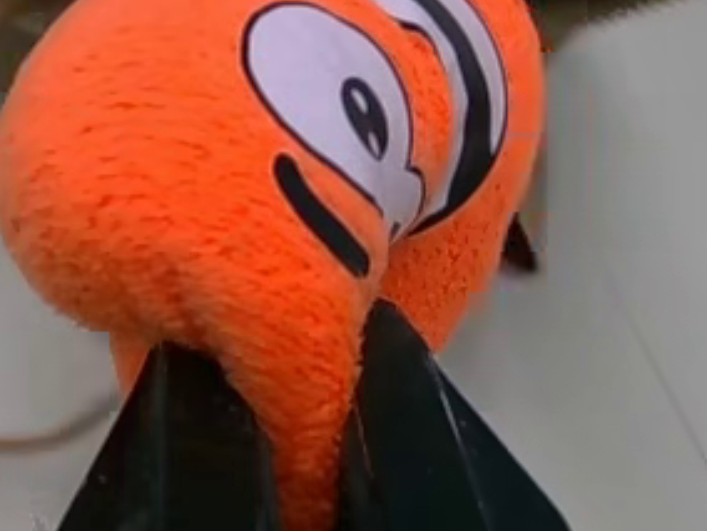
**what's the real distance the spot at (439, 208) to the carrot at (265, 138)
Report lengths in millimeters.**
About 35 mm apart.

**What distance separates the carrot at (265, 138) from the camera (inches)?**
Close to 3.1 in.

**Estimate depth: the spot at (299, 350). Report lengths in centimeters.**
It's roughly 7.3 cm from the lens.

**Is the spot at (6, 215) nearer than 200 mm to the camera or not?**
Yes

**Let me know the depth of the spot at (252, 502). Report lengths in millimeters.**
About 65 mm from the camera.

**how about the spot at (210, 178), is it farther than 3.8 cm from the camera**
Yes

